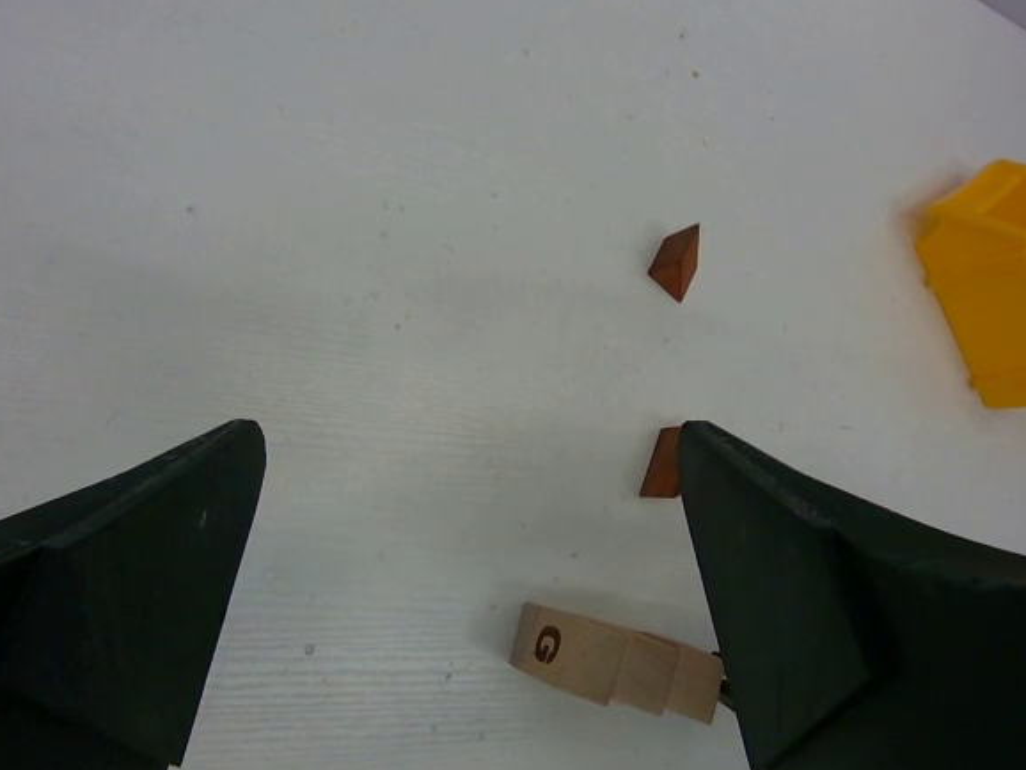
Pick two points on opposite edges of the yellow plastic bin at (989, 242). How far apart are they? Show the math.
Physical span ≈ 19.1 cm
Edges: (986, 167), (986, 405)
Span in pixels = 405 - 167 = 238 px
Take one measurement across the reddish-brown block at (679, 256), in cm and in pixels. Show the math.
Physical span ≈ 4.2 cm
Edges: (664, 288), (696, 224)
Span in pixels = sqrt((696 - 664)^2 + (288 - 224)^2) = 72 px
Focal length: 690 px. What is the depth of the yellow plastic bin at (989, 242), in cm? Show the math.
Distance from the camera = focal length * physical span / span in pixels = 690 * 19.1 / 238 = 55.4 cm
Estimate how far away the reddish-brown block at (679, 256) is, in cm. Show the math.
Distance from the camera = focal length * physical span / span in pixels = 690 * 4.2 / 72 = 40.2 cm
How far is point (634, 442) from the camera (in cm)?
38.4
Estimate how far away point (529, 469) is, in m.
0.350
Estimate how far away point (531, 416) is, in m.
0.356
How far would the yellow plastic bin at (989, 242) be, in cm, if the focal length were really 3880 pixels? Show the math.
Distance from the camera = focal length * physical span / span in pixels = 3880 * 19.1 / 238 = 311.4 cm
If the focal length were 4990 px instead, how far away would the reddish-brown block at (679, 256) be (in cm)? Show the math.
Distance from the camera = focal length * physical span / span in pixels = 4990 * 4.2 / 72 = 291.1 cm
